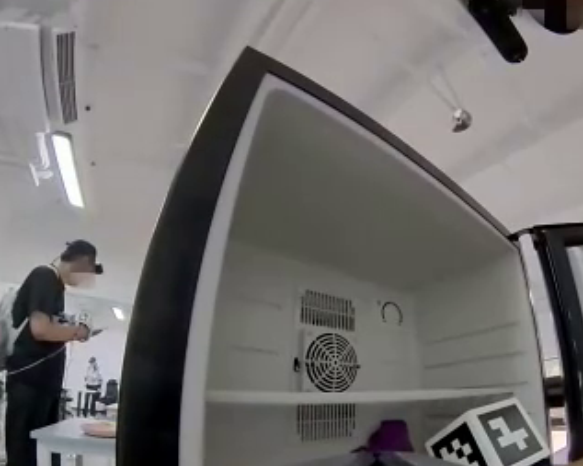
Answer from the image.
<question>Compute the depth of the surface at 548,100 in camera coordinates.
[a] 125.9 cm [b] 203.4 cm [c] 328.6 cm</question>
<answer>b</answer>
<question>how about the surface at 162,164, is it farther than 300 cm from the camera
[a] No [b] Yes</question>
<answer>b</answer>
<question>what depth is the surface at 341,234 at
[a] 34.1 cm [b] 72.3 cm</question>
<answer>a</answer>
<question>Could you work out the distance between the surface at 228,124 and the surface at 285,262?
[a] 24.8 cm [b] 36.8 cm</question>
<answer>a</answer>
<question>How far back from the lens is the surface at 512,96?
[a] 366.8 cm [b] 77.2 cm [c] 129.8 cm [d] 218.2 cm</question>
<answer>d</answer>
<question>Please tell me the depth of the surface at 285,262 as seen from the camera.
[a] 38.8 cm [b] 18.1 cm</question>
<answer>a</answer>
